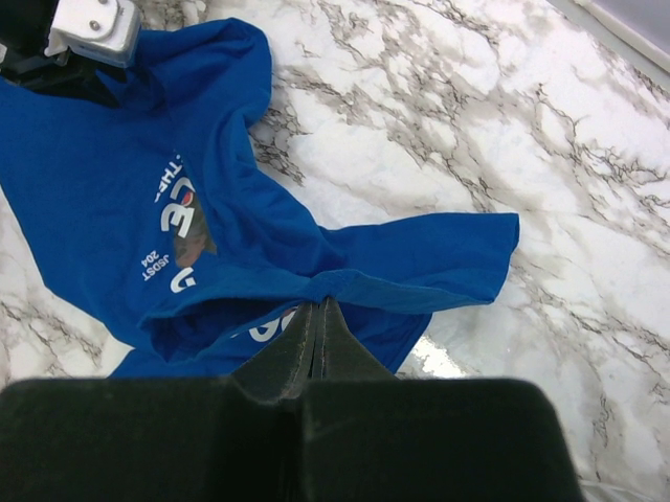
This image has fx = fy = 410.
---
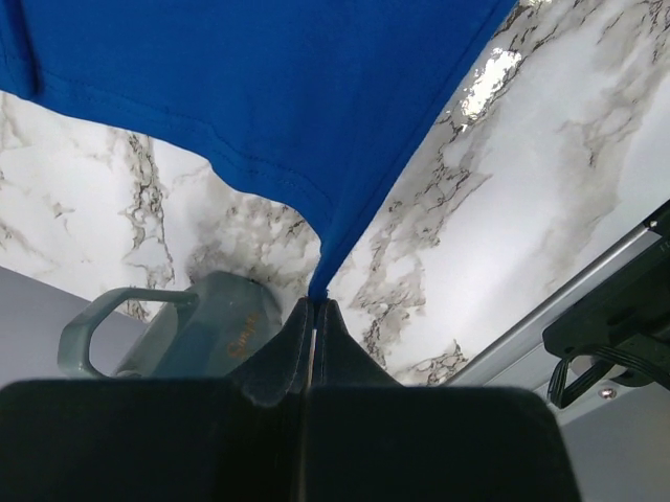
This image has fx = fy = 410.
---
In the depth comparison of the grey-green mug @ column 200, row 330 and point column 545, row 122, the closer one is point column 545, row 122.
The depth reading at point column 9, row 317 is 0.31 metres.
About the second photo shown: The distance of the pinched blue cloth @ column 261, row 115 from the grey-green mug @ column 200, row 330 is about 0.11 metres.
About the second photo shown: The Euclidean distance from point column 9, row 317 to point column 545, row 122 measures 0.38 metres.
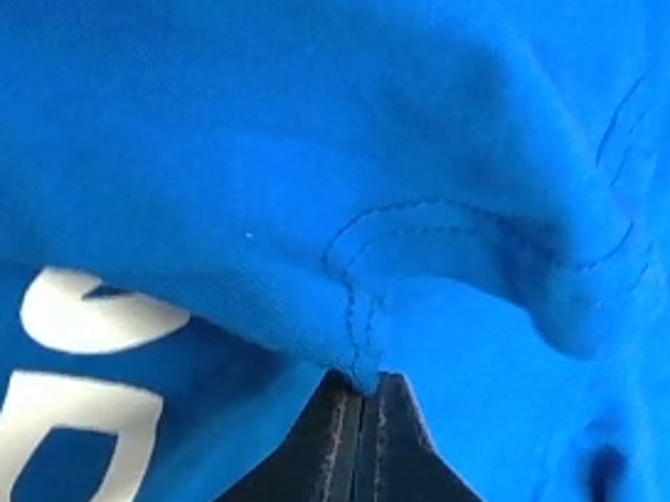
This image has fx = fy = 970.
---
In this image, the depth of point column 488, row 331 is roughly 0.19 metres.
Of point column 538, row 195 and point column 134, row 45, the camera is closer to point column 134, row 45.
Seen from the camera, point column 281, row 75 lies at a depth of 0.13 metres.
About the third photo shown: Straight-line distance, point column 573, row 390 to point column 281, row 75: 0.13 metres.
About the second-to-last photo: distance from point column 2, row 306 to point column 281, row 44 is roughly 0.31 metres
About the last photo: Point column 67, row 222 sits 0.11 metres from the camera.
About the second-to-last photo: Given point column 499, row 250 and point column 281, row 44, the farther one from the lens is point column 499, row 250.
